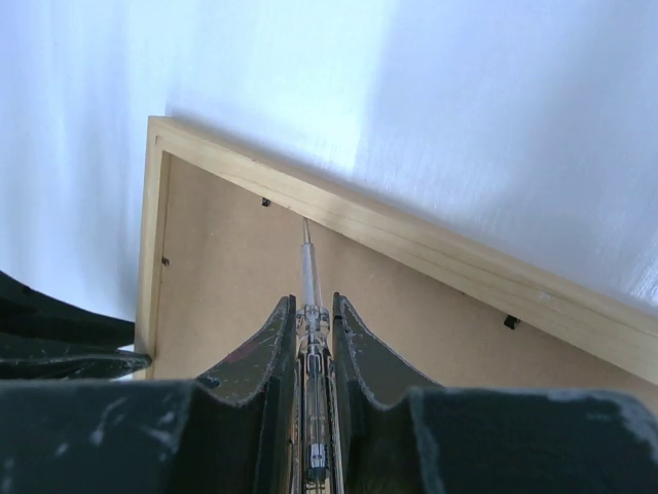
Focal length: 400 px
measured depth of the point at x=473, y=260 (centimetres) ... 14.3
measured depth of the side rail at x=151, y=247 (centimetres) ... 25.4
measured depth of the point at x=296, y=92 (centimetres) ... 18.4
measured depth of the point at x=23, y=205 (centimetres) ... 37.3
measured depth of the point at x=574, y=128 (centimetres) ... 12.7
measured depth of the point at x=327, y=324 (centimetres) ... 13.6
